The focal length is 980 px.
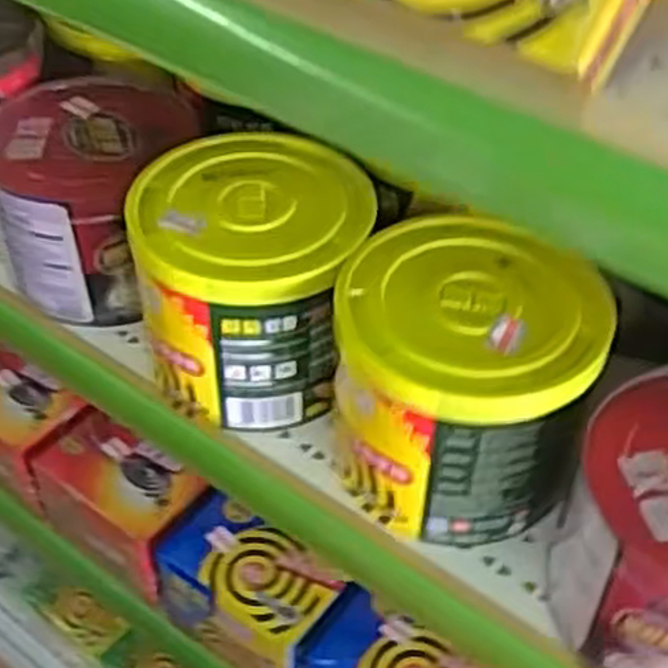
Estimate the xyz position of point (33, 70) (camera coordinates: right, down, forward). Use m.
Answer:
(-0.195, -0.171, 0.643)

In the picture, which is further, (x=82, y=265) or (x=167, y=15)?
(x=82, y=265)

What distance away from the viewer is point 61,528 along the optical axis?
85.2cm

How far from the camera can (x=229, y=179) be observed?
0.559 metres

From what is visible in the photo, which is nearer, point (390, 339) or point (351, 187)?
point (390, 339)

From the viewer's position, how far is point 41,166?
0.589 m

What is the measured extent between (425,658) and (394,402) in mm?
317

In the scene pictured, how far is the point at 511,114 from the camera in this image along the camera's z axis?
30.3 centimetres

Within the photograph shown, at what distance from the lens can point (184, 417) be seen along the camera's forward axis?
0.575 meters

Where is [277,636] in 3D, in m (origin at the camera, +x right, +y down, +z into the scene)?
(-0.042, 0.223, 0.715)

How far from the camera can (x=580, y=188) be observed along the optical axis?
30.2 cm

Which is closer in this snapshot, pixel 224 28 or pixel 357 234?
pixel 224 28

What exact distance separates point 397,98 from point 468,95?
2.7cm

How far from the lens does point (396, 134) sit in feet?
1.094

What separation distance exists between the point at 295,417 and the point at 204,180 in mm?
144

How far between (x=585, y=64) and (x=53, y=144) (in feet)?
1.329

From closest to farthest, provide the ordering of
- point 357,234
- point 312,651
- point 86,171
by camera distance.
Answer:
point 357,234 → point 86,171 → point 312,651

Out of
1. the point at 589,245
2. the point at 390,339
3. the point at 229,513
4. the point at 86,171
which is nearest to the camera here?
the point at 589,245

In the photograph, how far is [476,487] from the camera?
48.3cm

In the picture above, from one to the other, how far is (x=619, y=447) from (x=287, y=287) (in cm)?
17.8

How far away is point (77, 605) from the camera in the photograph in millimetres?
1133

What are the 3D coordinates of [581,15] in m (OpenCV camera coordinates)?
(0.071, -0.091, 0.288)

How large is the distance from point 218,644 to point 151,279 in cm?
37.4
